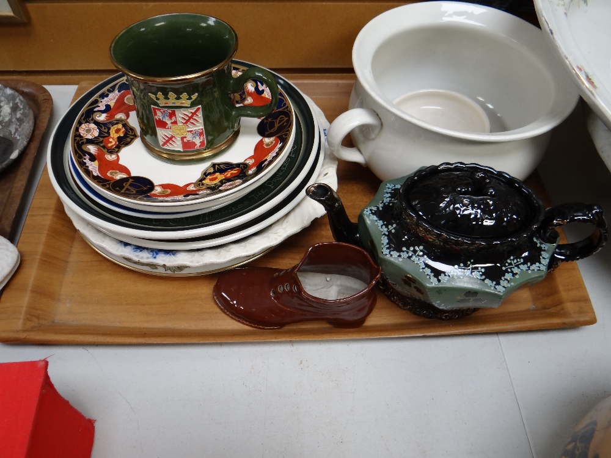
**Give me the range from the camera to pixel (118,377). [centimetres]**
49.3 cm

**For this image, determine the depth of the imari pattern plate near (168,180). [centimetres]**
50.7 cm

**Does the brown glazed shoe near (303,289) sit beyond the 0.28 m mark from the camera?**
yes

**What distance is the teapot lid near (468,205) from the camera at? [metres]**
0.438 m

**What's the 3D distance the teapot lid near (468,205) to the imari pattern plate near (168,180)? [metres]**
0.228 m

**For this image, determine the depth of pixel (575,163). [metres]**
0.651 m

